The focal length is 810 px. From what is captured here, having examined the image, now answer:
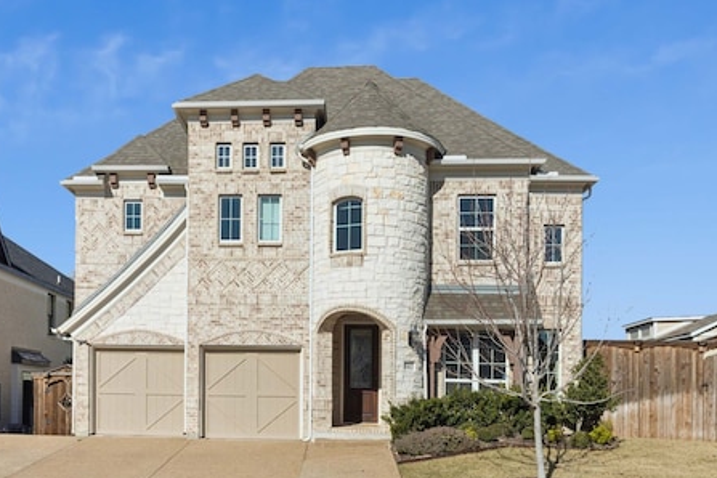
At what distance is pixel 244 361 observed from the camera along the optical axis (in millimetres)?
22295

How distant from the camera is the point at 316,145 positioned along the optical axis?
21476mm

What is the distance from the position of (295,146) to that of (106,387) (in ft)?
28.0

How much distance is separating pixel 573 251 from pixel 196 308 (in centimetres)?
1052

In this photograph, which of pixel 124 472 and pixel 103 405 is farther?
pixel 103 405

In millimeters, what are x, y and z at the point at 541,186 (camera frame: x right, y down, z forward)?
(5151, -1472, 23084)

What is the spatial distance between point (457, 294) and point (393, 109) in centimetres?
531

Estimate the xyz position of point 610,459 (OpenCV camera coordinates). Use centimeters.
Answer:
(541, 474, 1774)

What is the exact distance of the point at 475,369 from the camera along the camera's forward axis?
21.6m

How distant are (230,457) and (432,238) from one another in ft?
26.4

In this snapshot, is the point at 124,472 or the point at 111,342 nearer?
the point at 124,472

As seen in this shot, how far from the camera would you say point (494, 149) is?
74.7 feet

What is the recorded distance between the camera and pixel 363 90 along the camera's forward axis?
75.6 ft

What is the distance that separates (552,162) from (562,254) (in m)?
2.84

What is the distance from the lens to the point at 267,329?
72.1 feet

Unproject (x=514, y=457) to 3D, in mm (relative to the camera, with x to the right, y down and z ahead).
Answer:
(3380, 4759, 17880)

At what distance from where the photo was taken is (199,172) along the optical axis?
22.5 metres

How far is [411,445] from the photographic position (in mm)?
18450

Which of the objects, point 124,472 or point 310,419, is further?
point 310,419

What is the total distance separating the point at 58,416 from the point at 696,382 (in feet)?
56.5

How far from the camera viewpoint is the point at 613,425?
20.6 m
